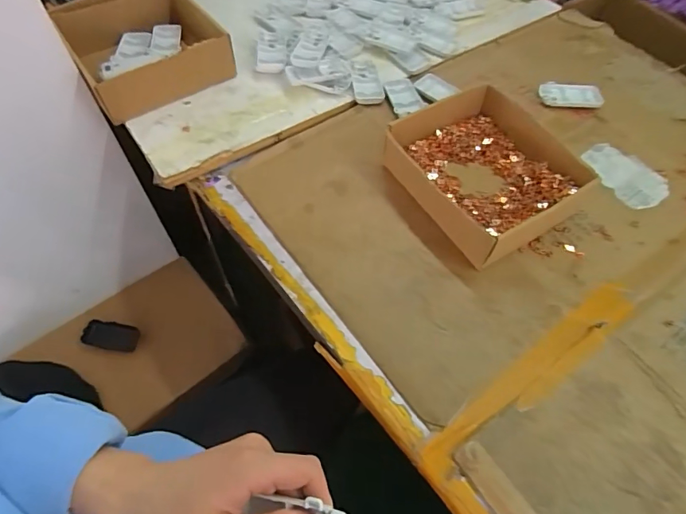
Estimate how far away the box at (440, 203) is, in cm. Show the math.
Edge pixels: (431, 105), (545, 233)
Physical size ≈ 22.1 cm
Size in pixels = √((545 - 431)² + (233 - 105)²) = 171 px
Focal length ≈ 450 px
Distance from the camera = focal length × physical size / size in pixels = 450 × 22.1 / 171 = 58.2 cm
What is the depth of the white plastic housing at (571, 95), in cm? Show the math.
Edge pixels: (537, 93), (603, 97)
Physical size ≈ 10.2 cm
Size in pixels = √((603 - 537)² + (97 - 93)²) = 66 px
Distance from the camera = focal length × physical size / size in pixels = 450 × 10.2 / 66 = 69.5 cm
